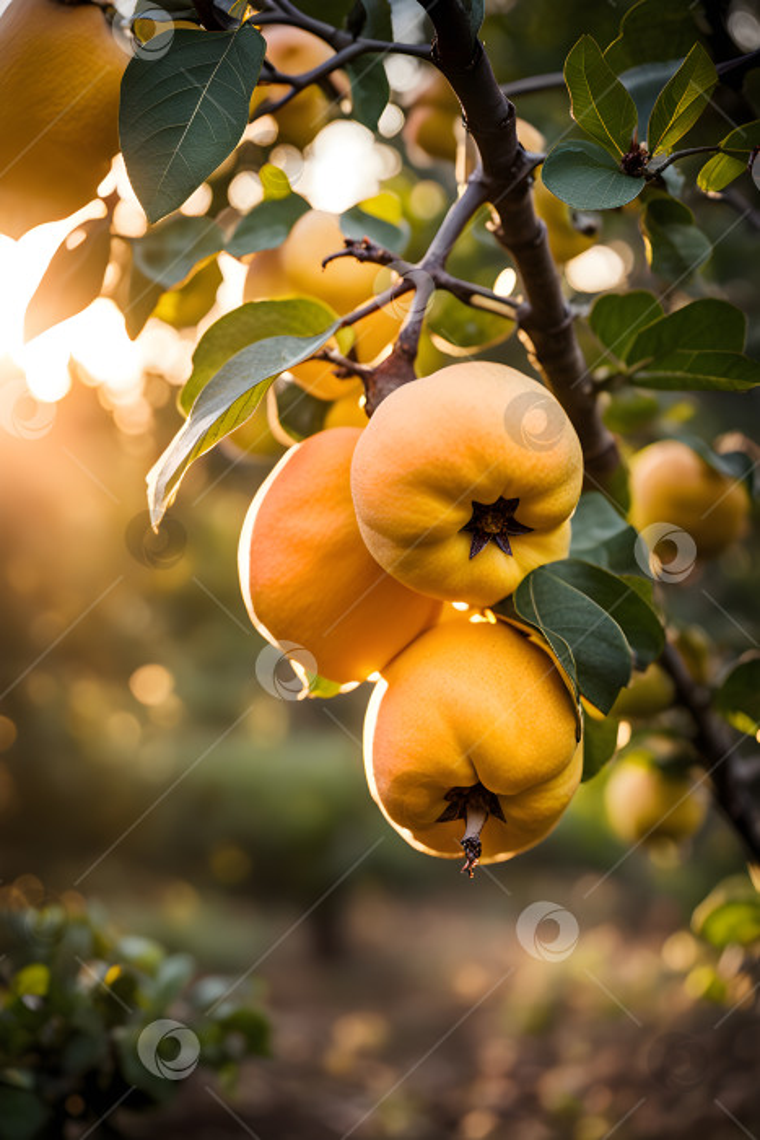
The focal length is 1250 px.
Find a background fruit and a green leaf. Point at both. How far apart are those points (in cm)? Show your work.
Background fruit: at (324, 565), depth ≈ 44.3 cm
Green leaf: at (228, 404), depth ≈ 39.9 cm
Difference in the image plane ≈ 5.9 cm
Depth difference = 44.3 - 39.9 = 4.4 cm
Distance = √(difference in the image plane² + depth difference²) = √(5.9² + 4.4²) = 7.4 cm
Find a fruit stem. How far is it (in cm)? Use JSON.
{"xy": [472, 837], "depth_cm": 42.3}
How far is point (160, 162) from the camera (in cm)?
40.9
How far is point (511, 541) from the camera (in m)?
0.437
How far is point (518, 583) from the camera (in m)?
0.429
